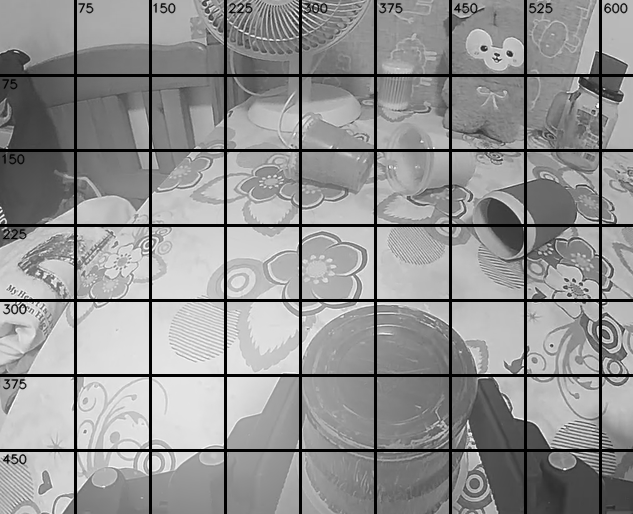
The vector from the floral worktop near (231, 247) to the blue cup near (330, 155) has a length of 135mm.
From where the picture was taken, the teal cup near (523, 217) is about 293mm away.
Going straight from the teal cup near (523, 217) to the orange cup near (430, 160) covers 110mm.
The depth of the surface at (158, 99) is 677mm.
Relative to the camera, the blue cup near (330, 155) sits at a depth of 378mm.
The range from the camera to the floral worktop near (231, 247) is 348mm.
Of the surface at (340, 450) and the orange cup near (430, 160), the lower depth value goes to the surface at (340, 450).
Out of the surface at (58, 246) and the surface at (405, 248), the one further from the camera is the surface at (58, 246).
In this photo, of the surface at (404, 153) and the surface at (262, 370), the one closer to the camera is the surface at (262, 370).
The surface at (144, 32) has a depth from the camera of 612mm.
